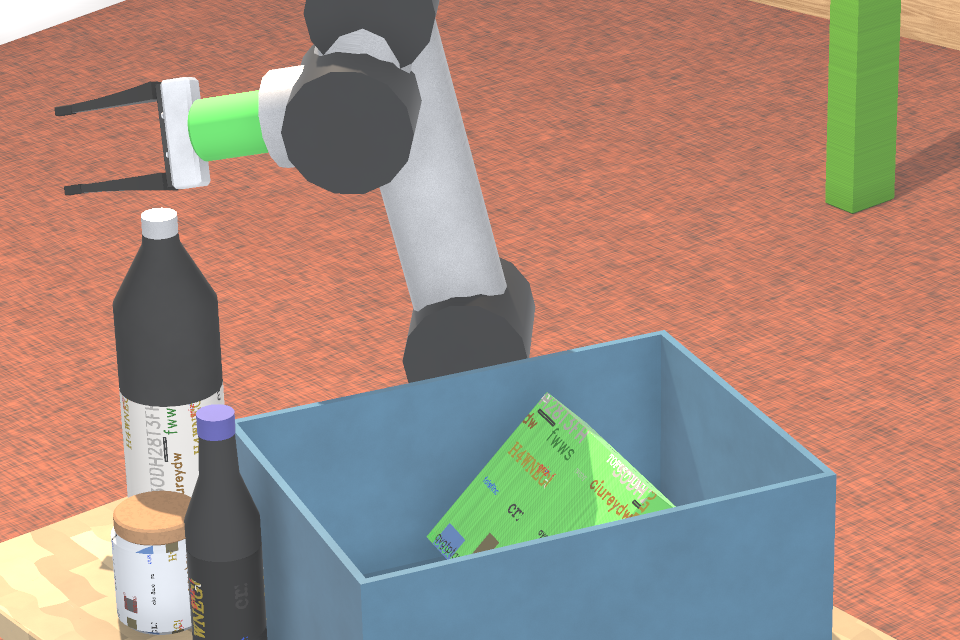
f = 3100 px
| measured depth of the bottle at pixel [223, 539] | 2.42 m |
| measured depth of the jar at pixel [151, 562] | 2.52 m |
| measured depth of the surface at [318, 619] | 2.40 m |
| measured depth of the surface at [345, 486] | 2.60 m |
